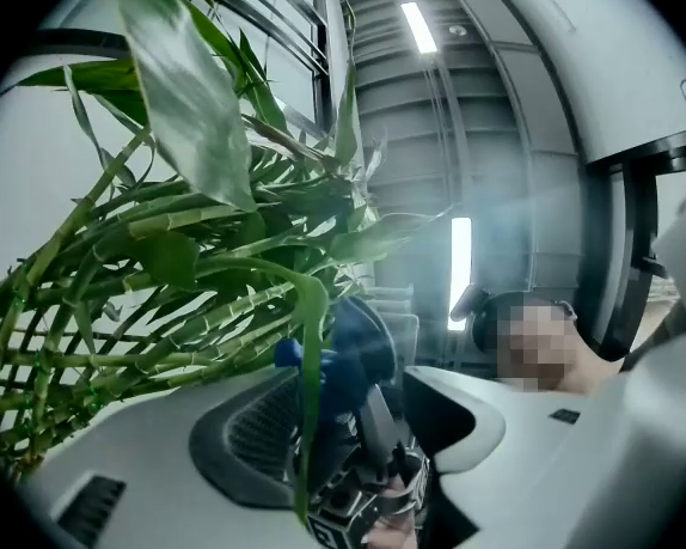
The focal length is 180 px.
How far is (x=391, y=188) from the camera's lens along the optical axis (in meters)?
2.035

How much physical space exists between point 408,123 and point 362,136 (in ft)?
1.952

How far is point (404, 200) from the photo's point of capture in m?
1.999

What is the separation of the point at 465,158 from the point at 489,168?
30.1cm

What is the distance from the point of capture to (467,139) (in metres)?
1.487

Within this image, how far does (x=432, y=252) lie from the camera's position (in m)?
1.995

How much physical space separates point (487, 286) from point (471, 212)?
88.9 cm

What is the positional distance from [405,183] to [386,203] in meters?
0.336

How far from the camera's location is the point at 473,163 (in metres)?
1.534

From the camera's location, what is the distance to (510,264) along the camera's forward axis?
157.7cm

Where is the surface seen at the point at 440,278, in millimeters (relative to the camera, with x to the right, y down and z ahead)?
(1181, 39, 2007)

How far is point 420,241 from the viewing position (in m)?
2.030

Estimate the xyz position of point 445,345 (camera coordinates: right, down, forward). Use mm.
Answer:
(1382, 961, 2126)

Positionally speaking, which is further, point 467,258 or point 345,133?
point 467,258

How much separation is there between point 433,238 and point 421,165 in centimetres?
87.7

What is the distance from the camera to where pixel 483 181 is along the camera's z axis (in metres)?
1.536

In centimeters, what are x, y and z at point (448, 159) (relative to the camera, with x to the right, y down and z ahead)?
(116.1, -130.0, 163.2)

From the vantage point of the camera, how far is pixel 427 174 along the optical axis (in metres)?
1.803

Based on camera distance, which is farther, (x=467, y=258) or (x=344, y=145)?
(x=467, y=258)

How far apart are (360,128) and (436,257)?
1.933m
